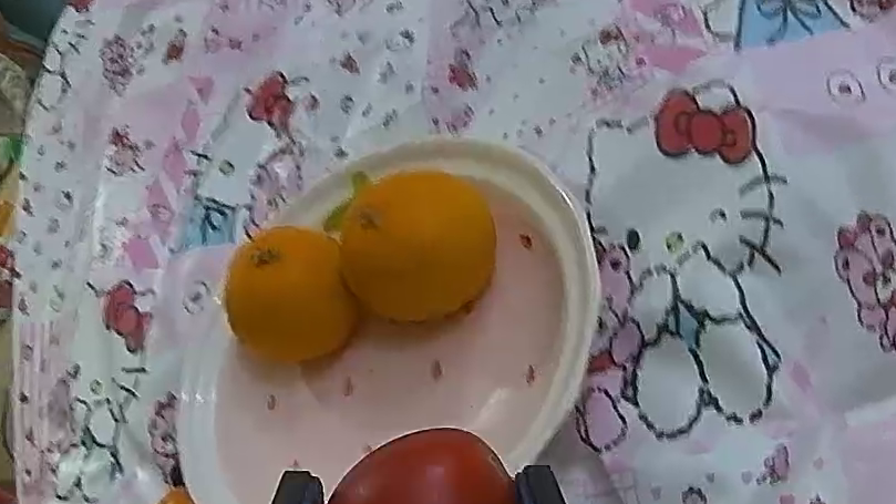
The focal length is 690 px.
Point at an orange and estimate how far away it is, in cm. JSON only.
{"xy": [416, 236], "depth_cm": 25.2}
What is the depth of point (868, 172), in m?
0.193
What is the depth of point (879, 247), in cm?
18.6
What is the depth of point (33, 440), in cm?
45.5
